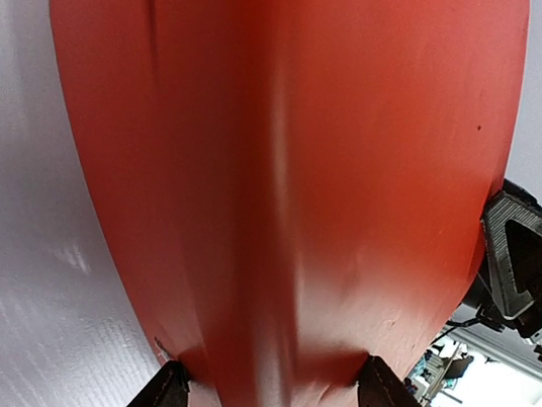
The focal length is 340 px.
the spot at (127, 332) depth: 91 millimeters.
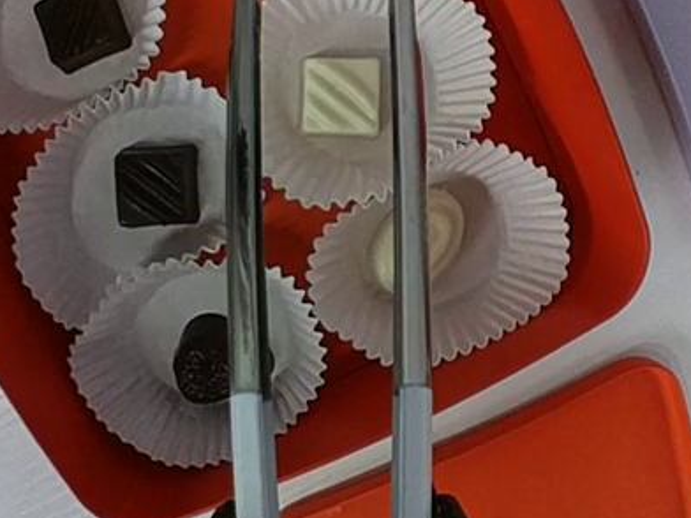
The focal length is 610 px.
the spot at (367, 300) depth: 196 millimeters.
